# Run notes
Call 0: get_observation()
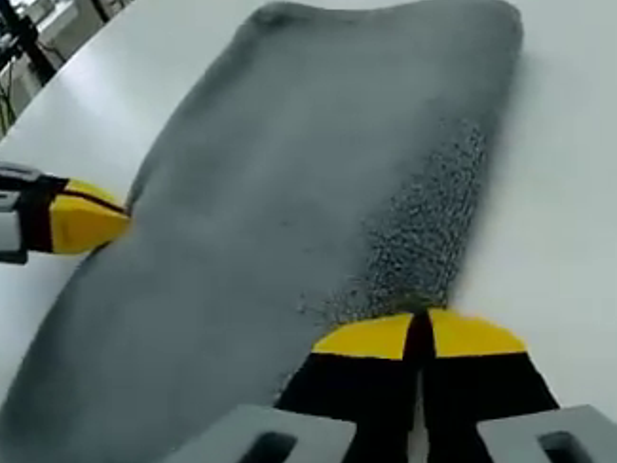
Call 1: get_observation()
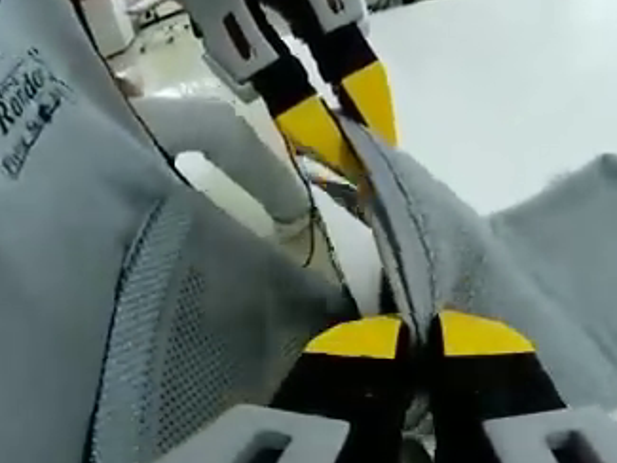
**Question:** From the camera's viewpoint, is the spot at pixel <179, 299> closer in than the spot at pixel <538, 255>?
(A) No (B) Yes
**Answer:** B

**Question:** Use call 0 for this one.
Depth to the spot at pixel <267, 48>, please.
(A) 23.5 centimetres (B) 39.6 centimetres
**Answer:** A

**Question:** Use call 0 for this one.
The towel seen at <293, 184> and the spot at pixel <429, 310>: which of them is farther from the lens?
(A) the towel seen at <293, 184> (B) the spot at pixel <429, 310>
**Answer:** A

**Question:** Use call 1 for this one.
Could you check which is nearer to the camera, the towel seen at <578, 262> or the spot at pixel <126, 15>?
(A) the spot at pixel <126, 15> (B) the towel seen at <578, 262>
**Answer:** B

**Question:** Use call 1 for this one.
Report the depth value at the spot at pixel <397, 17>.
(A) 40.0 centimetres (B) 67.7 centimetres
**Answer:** B

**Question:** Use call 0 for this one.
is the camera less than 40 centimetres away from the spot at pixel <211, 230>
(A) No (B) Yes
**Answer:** B

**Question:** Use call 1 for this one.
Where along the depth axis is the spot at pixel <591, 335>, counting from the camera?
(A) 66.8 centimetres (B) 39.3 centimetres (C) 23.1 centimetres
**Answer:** C

